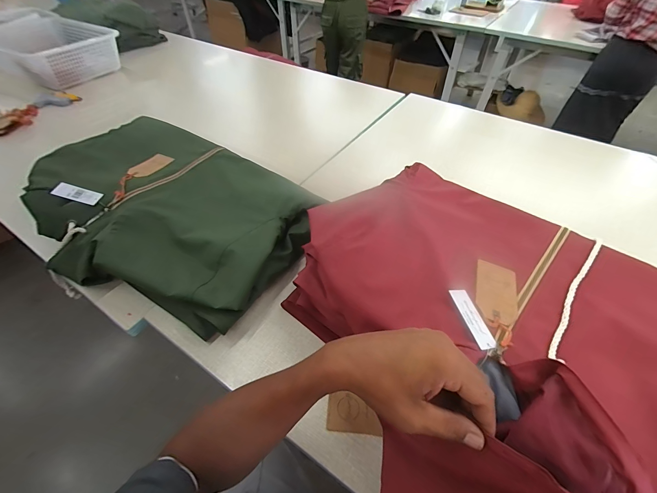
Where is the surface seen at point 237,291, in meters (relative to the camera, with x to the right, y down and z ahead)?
(-0.146, 0.073, 0.472)

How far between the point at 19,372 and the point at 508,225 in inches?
68.08

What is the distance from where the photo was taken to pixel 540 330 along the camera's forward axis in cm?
39.5

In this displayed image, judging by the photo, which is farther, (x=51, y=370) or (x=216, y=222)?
(x=51, y=370)

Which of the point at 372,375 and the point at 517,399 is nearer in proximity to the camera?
the point at 372,375

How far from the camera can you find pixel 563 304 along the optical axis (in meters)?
0.41

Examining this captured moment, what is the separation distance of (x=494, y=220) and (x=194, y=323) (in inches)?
20.95

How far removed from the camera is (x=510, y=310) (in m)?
0.41

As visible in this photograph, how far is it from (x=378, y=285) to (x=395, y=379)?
0.633ft

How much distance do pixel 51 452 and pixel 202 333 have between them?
1.17 metres

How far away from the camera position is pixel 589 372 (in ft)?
1.16

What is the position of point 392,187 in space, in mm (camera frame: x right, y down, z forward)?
(117, -108, 540)

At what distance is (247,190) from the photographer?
0.72 m

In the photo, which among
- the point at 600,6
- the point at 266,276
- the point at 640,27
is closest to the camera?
the point at 266,276

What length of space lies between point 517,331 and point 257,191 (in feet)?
1.94

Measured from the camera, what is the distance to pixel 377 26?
7.120 ft

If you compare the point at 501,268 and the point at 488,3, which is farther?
the point at 488,3

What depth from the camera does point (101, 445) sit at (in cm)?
116.3

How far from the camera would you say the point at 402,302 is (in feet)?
1.34

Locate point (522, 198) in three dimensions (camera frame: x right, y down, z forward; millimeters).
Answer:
(599, -149, 907)

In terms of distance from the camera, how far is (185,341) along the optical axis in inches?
19.13

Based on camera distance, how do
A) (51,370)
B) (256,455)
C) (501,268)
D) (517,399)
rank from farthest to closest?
1. (51,370)
2. (501,268)
3. (517,399)
4. (256,455)

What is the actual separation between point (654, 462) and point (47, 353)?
1.74 metres
